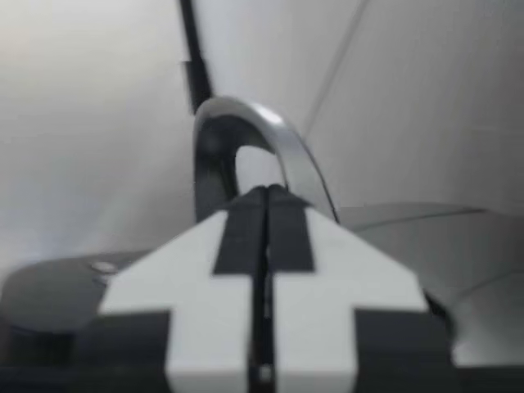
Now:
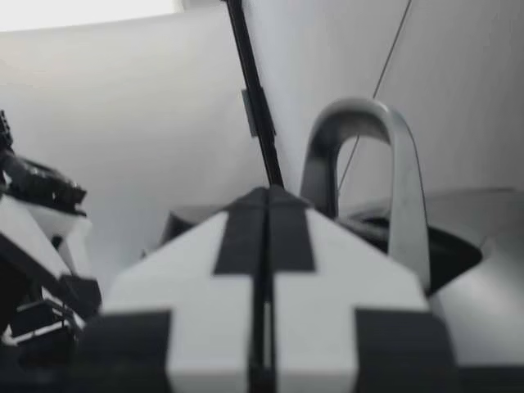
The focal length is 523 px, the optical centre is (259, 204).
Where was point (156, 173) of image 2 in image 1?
[82, 150]
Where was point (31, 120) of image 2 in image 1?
out of view
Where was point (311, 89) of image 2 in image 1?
[259, 66]
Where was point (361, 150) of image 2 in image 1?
[312, 140]
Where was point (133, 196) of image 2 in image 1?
[55, 175]
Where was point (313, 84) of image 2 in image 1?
[261, 60]
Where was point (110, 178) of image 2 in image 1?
[28, 152]
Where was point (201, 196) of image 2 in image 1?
[133, 177]
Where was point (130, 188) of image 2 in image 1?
[51, 165]
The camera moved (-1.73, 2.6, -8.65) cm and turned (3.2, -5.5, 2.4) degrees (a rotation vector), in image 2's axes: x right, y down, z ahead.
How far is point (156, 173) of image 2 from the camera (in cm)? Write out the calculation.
Match in image 1: (82, 150)
Lens distortion: small
Corrected for the turn = (82, 150) rotated by (-3.2, 5.5, -2.4) degrees = (135, 187)
Disparity in x = 135 − 156 = -21 px
Pixels from centre = 135 − 259 = -124 px
Depth = (focal length × move right − pixels from centre × move ahead) ÷ disparity = (523 × (-1.73) − (-124) × (-8.65)) ÷ (-21) = (-904.79 − 1072.6) ÷ (-21) = -1977.39 ÷ (-21) = 94.2 cm
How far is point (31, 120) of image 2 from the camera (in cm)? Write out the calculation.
Match in image 1: out of view, so can't triangulate
Depth by eye ≈ 88.3 cm
